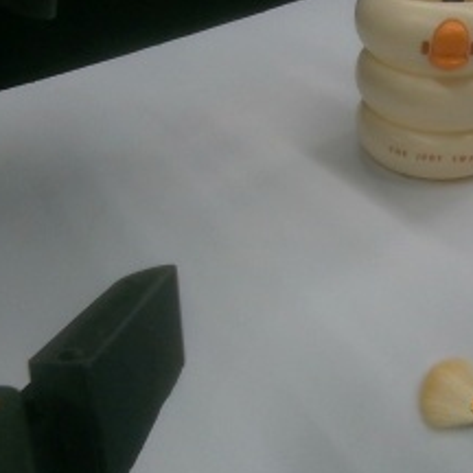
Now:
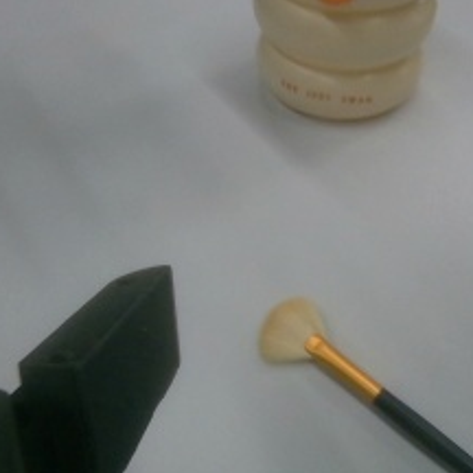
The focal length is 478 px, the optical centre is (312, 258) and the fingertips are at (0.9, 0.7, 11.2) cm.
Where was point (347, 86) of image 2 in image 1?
[454, 146]
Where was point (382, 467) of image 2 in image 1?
out of view
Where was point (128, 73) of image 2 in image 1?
[233, 151]
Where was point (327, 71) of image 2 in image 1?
[434, 133]
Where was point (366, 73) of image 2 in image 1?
[469, 133]
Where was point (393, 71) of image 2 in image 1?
out of view
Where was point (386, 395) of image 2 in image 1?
out of view
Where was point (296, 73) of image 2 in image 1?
[403, 137]
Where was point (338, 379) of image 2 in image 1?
out of view
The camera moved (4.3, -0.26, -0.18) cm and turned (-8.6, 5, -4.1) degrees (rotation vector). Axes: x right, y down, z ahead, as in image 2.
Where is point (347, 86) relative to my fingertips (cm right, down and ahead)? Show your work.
In image 1: (454, 146)
Lens distortion: small
Corrected for the turn = (454, 146) rotated by (8.6, -5, 4.1) degrees = (425, 80)
Disparity in x = 425 - 347 = 78 px
Pixels from centre = 425 - 312 = 113 px
Depth = (focal length × move right - pixels from centre × move ahead) / disparity = (478 × 4.3 - 113 × (-0.18)) / 78 = (2055.4 - (-20.34)) / 78 = 2075.74 / 78 = 26.6 cm
Right of the camera = (x - centre x) × depth / focal length = (347 - 312) × 26.6 / 478 = 1.9 cm
Down from the camera = (y - centre y) × depth / focal length = (86 - 258) × 26.6 / 478 = -9.6 cm
Offset = (right, down, depth) - fingertips = (1.9, -9.6, 26.6) - (0.9, 0.7, 11.2) = (1.0, -10.3, 15.4) cm
Between the fingers? no
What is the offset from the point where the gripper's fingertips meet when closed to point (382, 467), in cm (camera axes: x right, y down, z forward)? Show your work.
In image 1: out of view, so can't triangulate
Estimated depth ≈ 16.8 cm
Right of the camera = (x - centre x) × depth / focal length = (382 - 312) × 16.8 / 478 = 2.5 cm
Down from the camera = (y - centre y) × depth / focal length = (467 - 258) × 16.8 / 478 = 7.3 cm
Offset = (right, down, depth) - fingertips = (2.5, 7.3, 16.8) - (0.9, 0.7, 11.2) = (1.6, 6.6, 5.6) cm
Between the fingers? no
